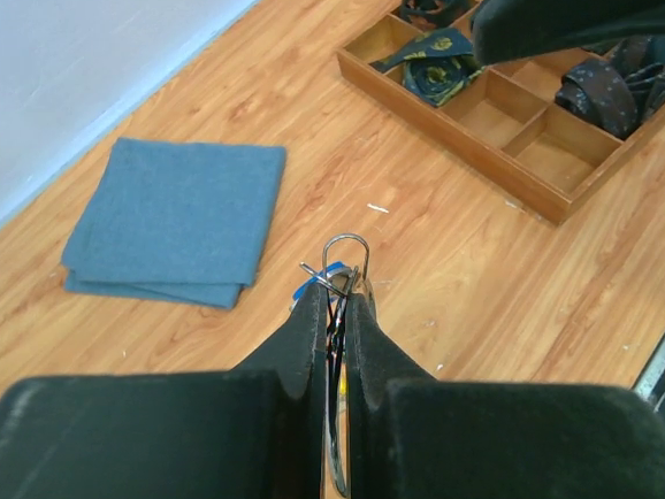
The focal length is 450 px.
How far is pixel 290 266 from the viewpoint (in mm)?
501

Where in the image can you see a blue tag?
[333,268]

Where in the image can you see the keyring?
(336, 454)

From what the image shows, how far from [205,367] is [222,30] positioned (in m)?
0.54

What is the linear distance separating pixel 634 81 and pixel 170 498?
1.756 ft

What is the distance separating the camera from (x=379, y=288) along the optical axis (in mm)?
468

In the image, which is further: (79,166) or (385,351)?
(79,166)

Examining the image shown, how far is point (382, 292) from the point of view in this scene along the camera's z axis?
18.28 inches

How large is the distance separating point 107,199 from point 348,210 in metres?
0.30

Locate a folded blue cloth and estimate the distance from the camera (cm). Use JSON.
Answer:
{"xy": [172, 223], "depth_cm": 53.9}

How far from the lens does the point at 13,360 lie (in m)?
0.52

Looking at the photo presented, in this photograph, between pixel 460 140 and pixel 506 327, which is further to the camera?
pixel 460 140

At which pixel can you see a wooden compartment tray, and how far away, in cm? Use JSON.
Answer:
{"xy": [459, 102], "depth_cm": 51.5}

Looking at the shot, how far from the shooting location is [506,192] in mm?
486

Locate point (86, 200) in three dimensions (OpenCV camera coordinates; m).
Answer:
(-0.332, -0.066, 0.608)

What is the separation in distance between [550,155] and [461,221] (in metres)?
0.13

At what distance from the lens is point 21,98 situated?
22.84 inches

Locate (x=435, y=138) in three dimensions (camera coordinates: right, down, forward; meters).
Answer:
(0.122, -0.132, 0.530)

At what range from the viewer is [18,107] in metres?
0.58

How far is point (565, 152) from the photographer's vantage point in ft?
1.60

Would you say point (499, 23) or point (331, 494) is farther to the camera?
point (331, 494)
